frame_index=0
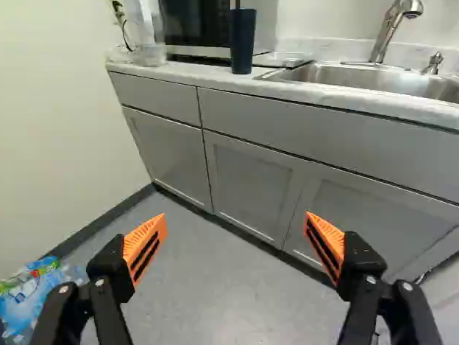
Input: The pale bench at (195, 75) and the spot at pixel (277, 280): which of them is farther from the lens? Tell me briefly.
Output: My answer is the spot at pixel (277, 280).
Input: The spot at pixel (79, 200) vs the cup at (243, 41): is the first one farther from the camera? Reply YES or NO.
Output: YES
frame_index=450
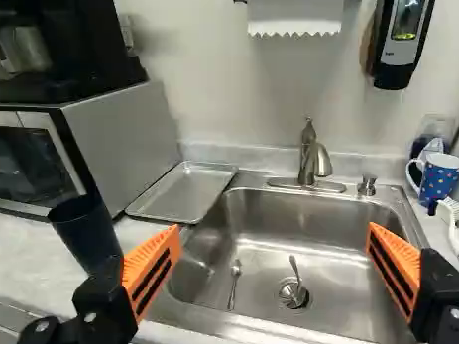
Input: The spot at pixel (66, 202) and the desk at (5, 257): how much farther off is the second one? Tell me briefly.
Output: 12.4 cm.
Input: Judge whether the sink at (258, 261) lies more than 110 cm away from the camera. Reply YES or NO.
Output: NO
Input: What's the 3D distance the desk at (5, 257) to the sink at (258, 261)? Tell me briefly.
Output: Approximately 64.6 cm.
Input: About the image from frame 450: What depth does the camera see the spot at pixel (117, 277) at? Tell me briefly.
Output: I'd estimate 12.7 cm.
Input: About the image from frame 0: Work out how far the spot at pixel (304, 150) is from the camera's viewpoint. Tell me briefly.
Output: Depth: 54.4 cm.
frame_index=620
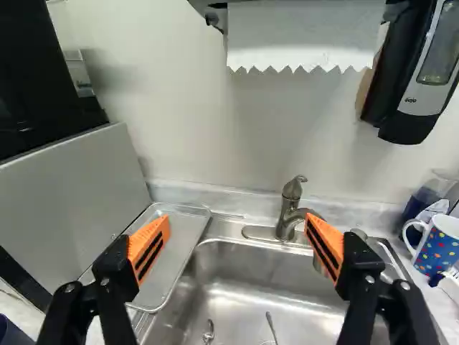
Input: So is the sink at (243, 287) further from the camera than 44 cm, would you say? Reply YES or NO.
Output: YES
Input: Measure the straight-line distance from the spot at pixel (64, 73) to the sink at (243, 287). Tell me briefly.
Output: Estimated: 73.5 cm.
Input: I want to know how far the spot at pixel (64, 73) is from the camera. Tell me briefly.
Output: The spot at pixel (64, 73) sits about 34.5 cm away.
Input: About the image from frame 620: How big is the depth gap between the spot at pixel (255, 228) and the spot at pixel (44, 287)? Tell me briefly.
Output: Looks like 23.7 cm.
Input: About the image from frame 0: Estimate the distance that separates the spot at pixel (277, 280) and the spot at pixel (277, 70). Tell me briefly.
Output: 95.0 cm
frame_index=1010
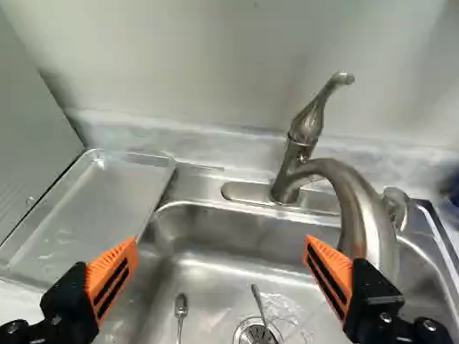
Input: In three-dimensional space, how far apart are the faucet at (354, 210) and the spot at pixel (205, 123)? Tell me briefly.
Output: approx 35.5 cm
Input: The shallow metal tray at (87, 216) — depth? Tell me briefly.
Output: It's roughly 40.9 cm from the lens.
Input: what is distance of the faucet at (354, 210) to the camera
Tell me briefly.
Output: I'd estimate 20.2 cm.
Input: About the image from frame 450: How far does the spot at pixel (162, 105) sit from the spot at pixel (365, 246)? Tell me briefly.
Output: Best guess: 80.4 cm.
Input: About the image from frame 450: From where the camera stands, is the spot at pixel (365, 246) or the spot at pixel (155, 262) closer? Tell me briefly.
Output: The spot at pixel (155, 262) is the nearer one.
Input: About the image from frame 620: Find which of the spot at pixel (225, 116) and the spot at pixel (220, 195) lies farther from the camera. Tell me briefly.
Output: The spot at pixel (220, 195).
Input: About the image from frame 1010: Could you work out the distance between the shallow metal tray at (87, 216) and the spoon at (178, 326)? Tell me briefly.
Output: Around 31.9 cm, point to point.
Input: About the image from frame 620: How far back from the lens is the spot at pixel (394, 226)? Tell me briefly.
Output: 52.4 cm, roughly.
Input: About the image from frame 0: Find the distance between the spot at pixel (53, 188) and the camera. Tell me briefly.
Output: The camera is 83.2 cm from the spot at pixel (53, 188).
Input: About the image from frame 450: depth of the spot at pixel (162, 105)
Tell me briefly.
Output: About 82.5 cm from the camera.
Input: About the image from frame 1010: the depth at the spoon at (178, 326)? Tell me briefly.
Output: Maybe 45.2 cm.
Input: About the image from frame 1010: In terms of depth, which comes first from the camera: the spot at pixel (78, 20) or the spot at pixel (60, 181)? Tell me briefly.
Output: That would be the spot at pixel (78, 20).
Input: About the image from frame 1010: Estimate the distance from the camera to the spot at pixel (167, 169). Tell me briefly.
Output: That's 49.2 cm.
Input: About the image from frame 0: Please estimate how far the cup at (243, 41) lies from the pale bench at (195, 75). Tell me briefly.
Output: Around 19.1 cm, point to point.
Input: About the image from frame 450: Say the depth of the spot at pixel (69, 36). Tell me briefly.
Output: 60.1 cm or so.
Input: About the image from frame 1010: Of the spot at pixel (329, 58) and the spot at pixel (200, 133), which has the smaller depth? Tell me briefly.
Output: The spot at pixel (329, 58).
